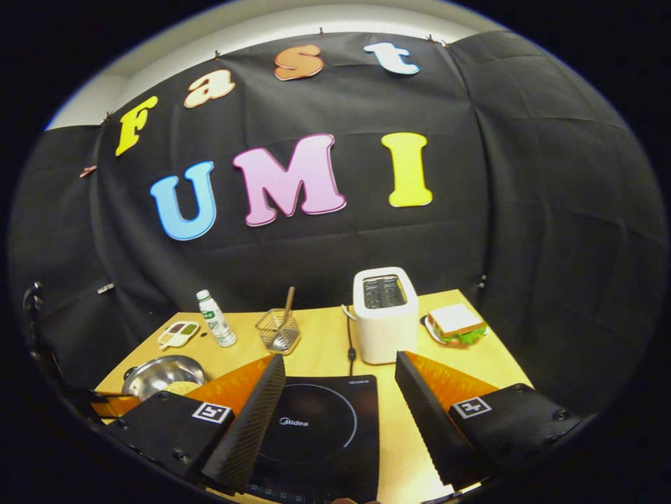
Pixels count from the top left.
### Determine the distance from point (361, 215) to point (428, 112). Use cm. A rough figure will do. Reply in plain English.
57 cm

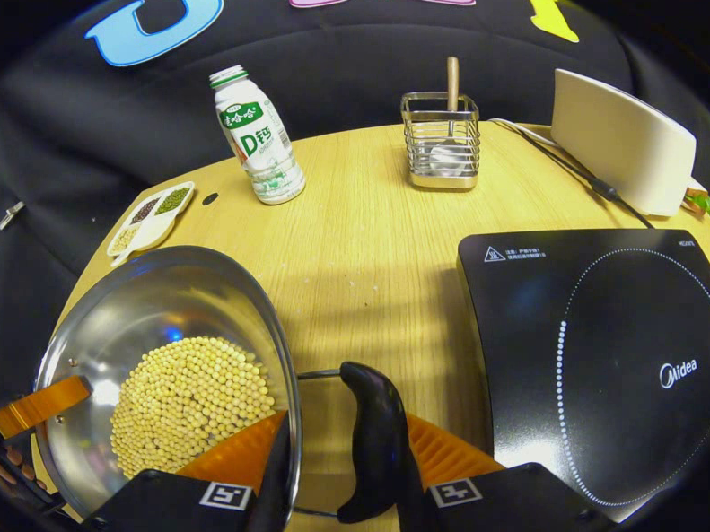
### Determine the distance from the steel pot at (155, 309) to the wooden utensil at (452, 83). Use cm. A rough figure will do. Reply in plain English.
40 cm

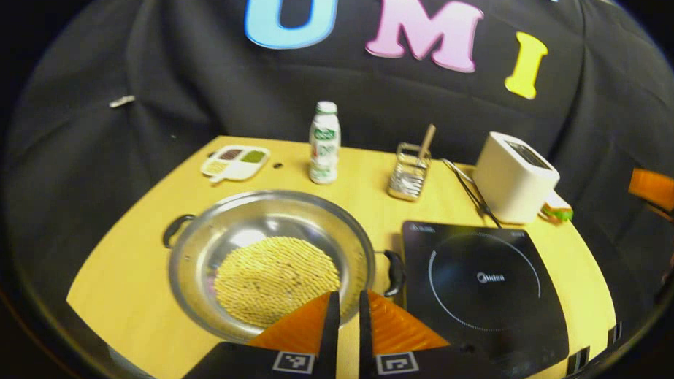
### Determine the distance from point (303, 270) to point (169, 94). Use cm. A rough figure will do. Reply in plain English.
83 cm

